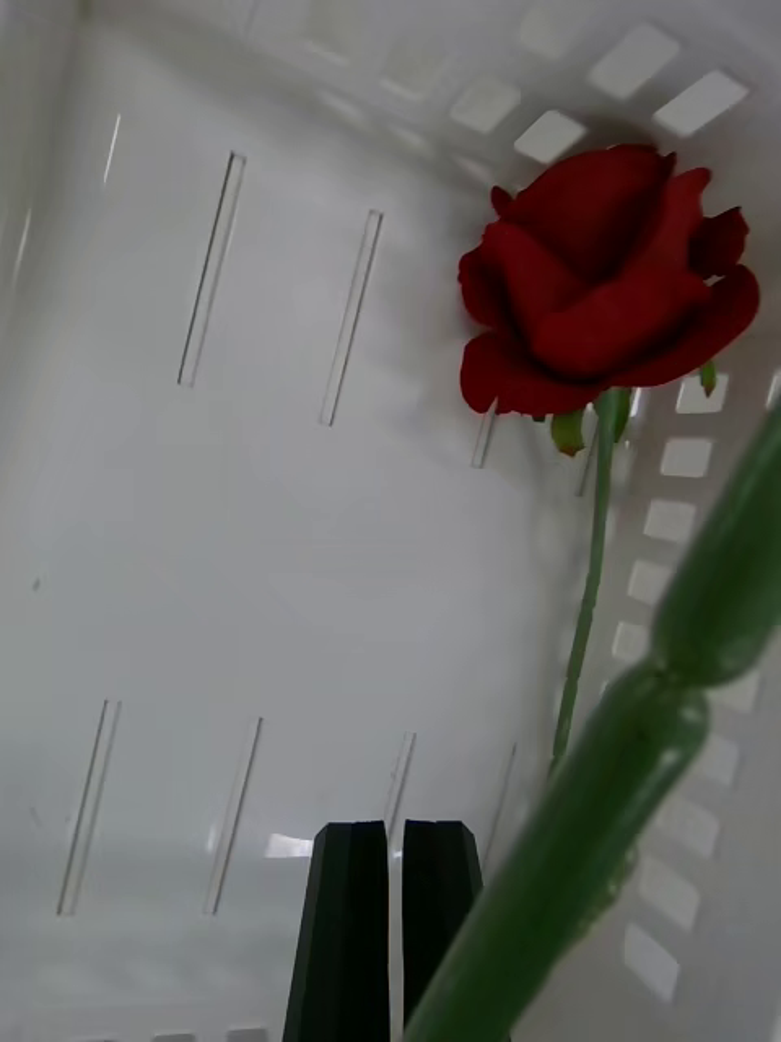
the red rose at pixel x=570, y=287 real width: 85 mm
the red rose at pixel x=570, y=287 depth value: 182 mm
